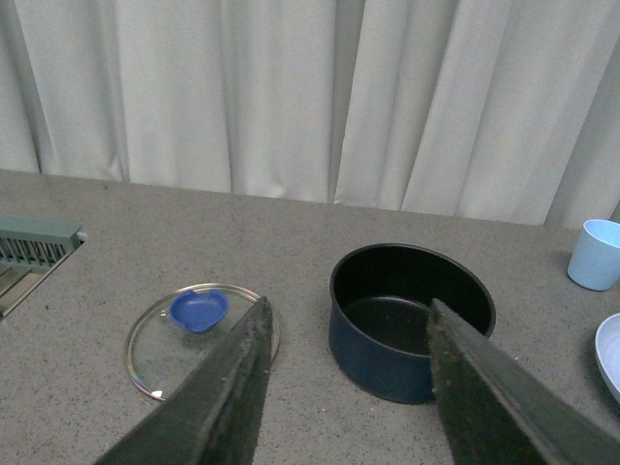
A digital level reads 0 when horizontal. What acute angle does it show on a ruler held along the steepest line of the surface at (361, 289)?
85 degrees
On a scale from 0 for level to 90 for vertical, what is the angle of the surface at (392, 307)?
6 degrees
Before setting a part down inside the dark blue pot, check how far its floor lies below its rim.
0.079 m
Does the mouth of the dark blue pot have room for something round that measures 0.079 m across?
yes
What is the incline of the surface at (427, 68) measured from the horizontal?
90 degrees
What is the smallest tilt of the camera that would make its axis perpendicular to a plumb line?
33 degrees
